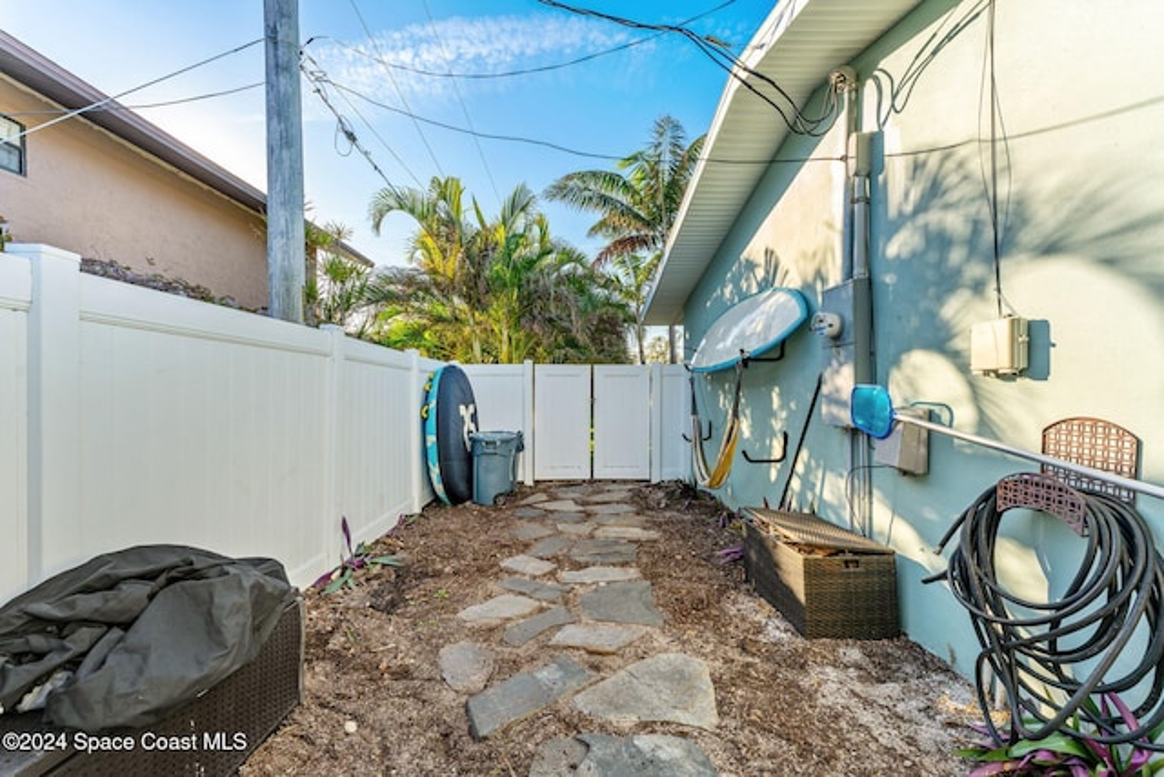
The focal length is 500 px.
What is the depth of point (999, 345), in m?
2.018
